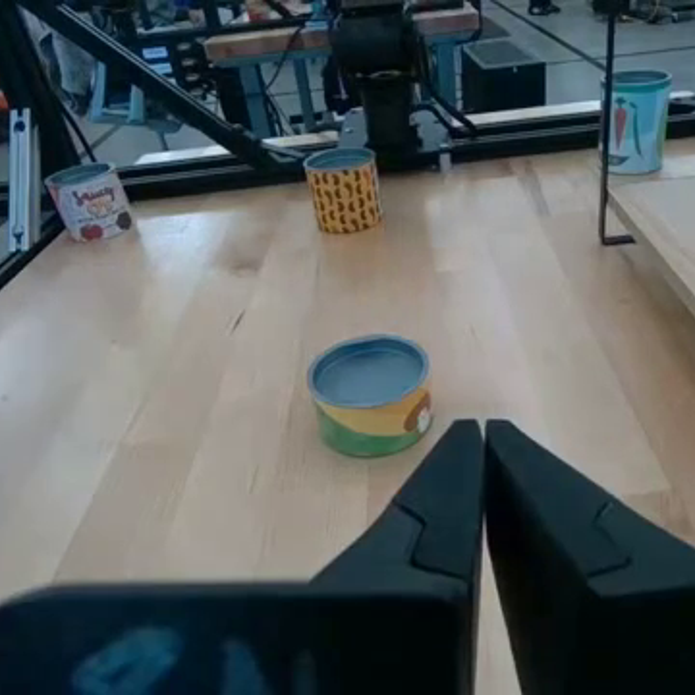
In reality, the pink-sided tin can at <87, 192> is 6.0 cm wide.
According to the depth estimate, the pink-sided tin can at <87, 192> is 58.6 cm from the camera.
